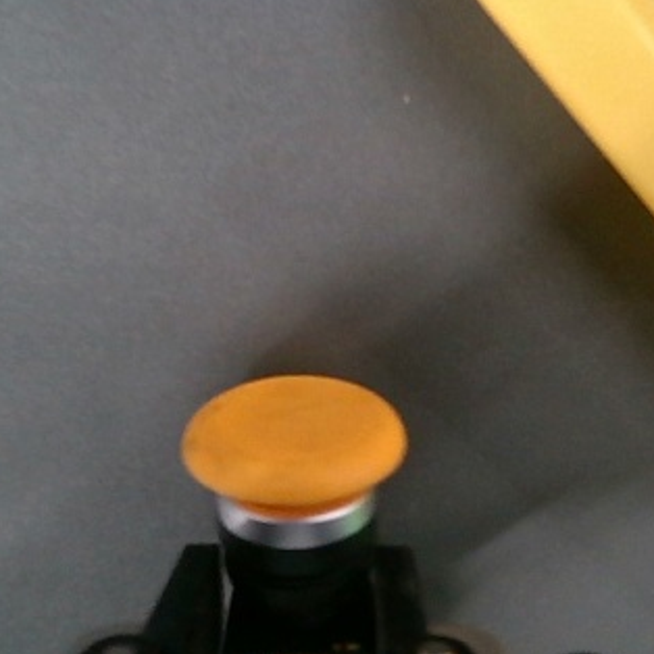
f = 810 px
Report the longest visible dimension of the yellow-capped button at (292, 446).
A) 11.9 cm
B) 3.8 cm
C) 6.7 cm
B)
